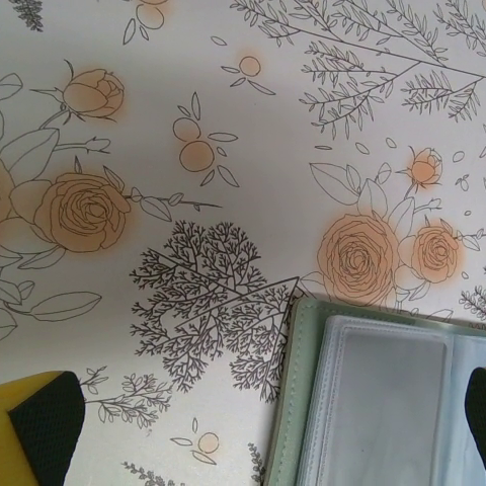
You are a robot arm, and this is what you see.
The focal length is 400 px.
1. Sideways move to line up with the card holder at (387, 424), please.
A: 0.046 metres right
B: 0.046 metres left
A
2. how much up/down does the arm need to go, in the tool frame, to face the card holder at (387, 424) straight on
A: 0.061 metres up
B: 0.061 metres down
B
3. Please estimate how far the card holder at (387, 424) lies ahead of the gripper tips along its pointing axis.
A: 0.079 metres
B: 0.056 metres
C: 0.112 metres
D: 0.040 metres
D
